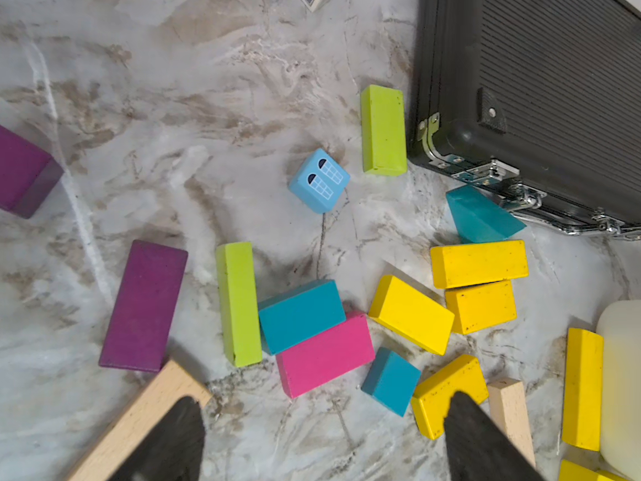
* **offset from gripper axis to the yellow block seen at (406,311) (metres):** right 0.056, down 0.092
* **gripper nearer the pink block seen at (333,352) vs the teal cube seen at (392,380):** pink block
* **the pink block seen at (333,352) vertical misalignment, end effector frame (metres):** down 0.094
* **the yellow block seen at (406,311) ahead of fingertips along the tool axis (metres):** 0.135
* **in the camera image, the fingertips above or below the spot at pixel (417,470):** above
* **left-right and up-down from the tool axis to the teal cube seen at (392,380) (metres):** right 0.044, down 0.120
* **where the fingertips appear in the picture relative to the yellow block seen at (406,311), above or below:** below
